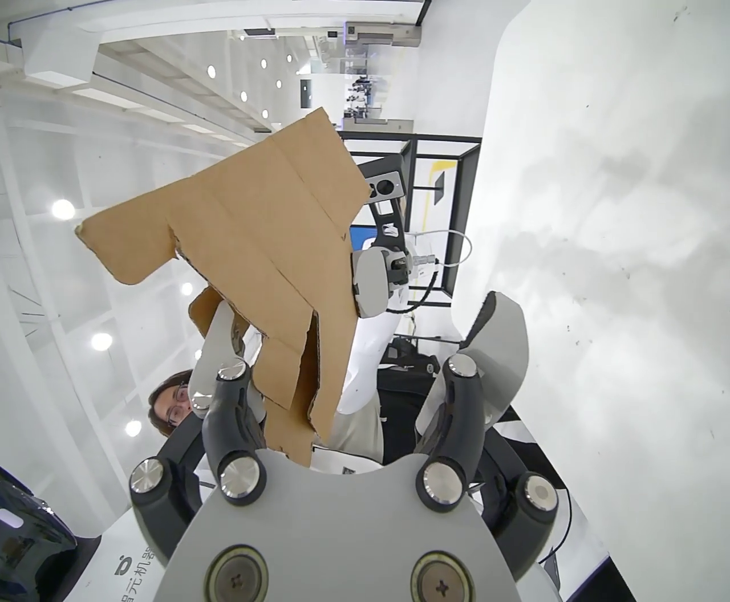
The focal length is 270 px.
the surface at [86, 358] distance from the surface at [570, 430] - 474.4 centimetres
measured distance the surface at [92, 133] to the surface at [536, 426] - 496.6 centimetres
the surface at [639, 296] z-depth - 22.2 centimetres
dist the surface at [639, 296] to the surface at [559, 135] - 22.8 centimetres
nearer item, the surface at [559, 135] vs the surface at [86, 358] - The surface at [559, 135]
the surface at [536, 426] depth from viewpoint - 35.2 centimetres
depth gap the surface at [92, 133] vs the surface at [178, 558] - 319.9 centimetres
